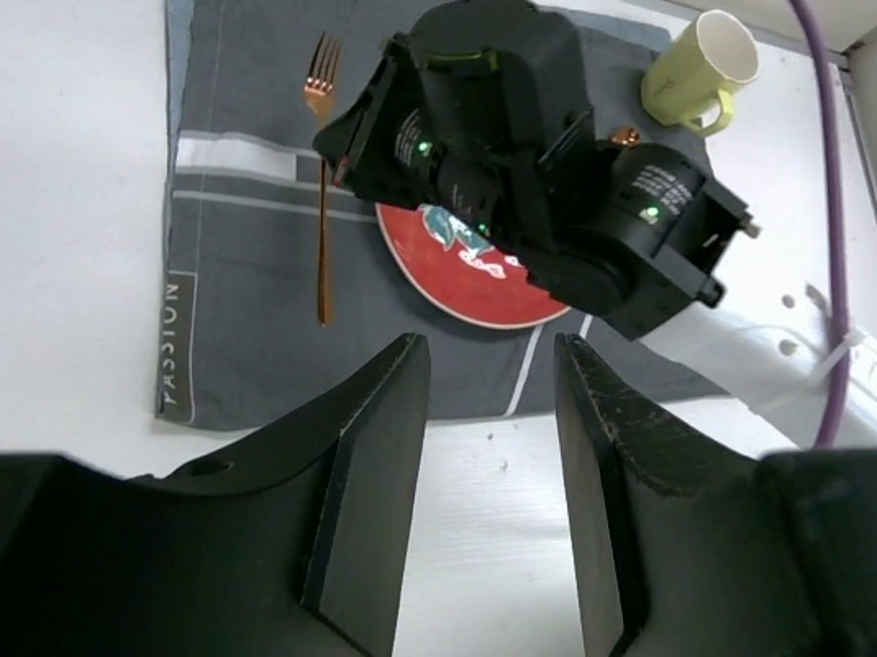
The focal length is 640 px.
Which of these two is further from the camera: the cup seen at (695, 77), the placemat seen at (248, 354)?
I'd go with the cup.

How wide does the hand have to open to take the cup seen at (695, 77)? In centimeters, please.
Something like 8.7 cm.

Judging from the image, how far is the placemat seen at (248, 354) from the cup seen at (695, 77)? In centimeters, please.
Around 47.9 cm.

